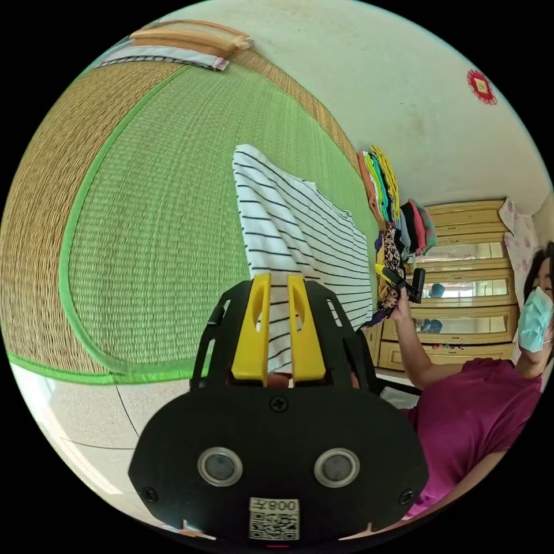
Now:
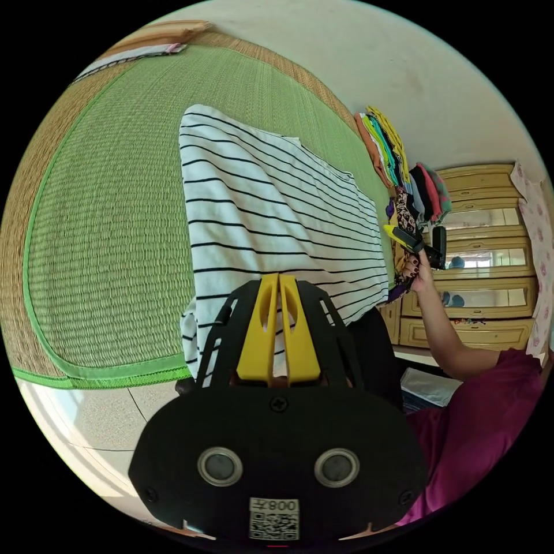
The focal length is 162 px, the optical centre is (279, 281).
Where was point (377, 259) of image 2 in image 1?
[365, 285]
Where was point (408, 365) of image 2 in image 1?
[387, 384]
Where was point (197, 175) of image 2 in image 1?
[252, 212]
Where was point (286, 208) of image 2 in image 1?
[305, 244]
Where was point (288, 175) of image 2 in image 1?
[307, 216]
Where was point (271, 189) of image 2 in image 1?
[297, 229]
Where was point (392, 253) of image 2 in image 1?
[377, 281]
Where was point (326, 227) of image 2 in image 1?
[329, 259]
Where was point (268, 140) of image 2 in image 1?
[294, 185]
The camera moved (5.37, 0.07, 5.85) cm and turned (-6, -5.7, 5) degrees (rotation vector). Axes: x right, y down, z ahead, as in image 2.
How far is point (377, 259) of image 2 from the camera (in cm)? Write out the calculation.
In image 1: (365, 285)
Lens distortion: too large to triangulate
Depth ~ 39.5 cm
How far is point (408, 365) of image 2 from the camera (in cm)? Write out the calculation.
In image 1: (387, 384)
Lens distortion: too large to triangulate
Depth ~ 72.8 cm
